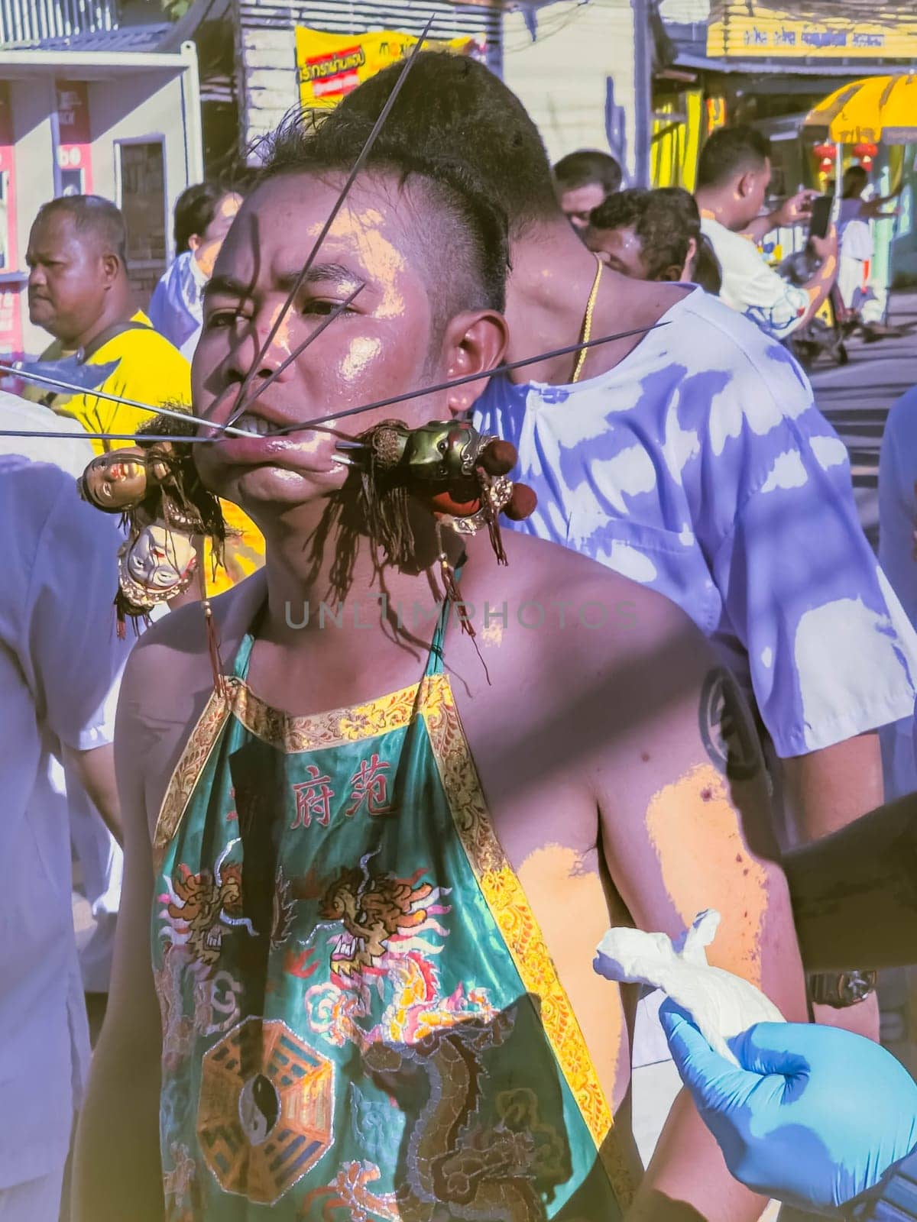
(1) Along the viewing direction, how far away is the long thin metal rod @ (329, 219), in m? A rough figure will do. Tell me briefly.
Solution: Estimated at 1.6 m.
(2) please estimate depth for the small painted face figurine @ (159, 561)
[m] A rough figure will do. Tell me briefly.
Solution: It's about 1.7 m away.
(3) Is the ornate figurine on skewer @ (154, 517) at a shallower depth than the gold necklace chain @ (588, 321)?
Solution: yes
(4) Tell me how far into the scene the white tissue paper @ (688, 979) sits, measured from the camera. [m] A rough figure will do. Tell me briefly.
Solution: About 1.4 m from the camera.
(5) Give me the depth of point (167, 444). [m] A rough figure will do. Tell me briefly.
Solution: Roughly 1.7 m from the viewpoint.
(6) Estimate how far from the lens point (44, 939) is. [m] A rough figure will do. Tell me briefly.
Solution: 2.0 m.
(7) How far away does point (487, 18) sit from the point where this was shot, in m? A rough figure will do. Tell me briefly.
Solution: 2.4 m, roughly.
